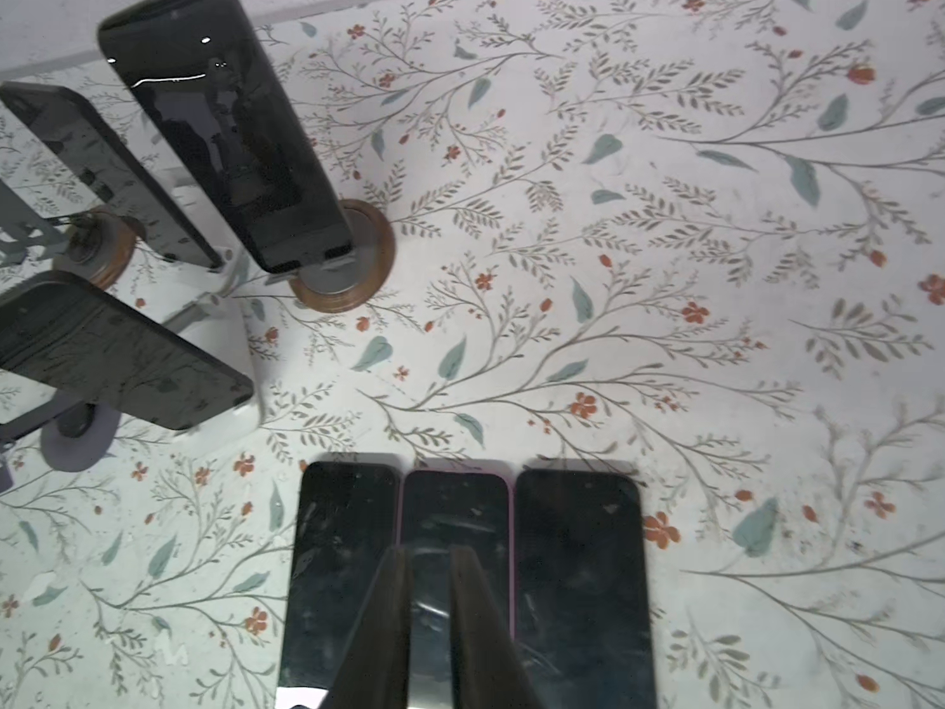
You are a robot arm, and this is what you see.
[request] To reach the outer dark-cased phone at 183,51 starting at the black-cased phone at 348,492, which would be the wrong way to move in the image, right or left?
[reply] right
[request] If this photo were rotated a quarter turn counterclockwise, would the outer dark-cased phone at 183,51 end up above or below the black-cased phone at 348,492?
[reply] below
